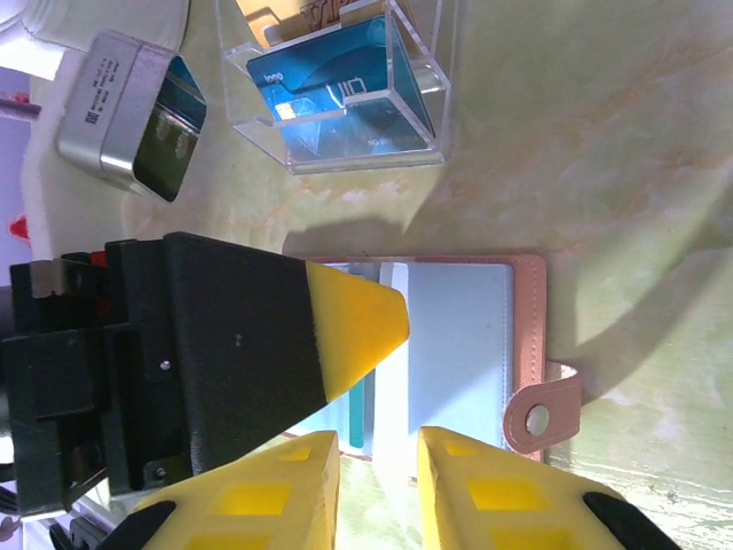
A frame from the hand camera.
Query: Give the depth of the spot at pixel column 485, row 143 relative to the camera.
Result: 18.9 cm.
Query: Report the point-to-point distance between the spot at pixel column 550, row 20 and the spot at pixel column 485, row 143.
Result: 5.1 cm.
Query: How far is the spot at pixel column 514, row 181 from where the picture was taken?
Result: 18.1 cm.
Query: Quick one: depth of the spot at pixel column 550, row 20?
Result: 17.1 cm.
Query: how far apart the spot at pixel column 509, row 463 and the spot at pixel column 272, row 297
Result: 6.7 cm.
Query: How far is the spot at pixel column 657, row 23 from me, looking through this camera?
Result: 15.0 cm.
